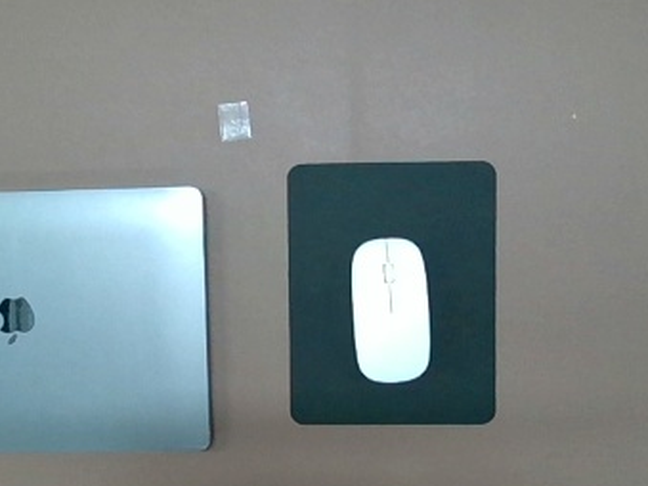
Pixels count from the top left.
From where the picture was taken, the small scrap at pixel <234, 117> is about 59.0 cm away.
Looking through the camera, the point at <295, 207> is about 58.8 cm away.
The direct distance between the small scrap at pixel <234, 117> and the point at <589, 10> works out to 28.7 cm.
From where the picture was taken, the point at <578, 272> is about 58.6 cm away.
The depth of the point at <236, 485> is 59.0 cm.
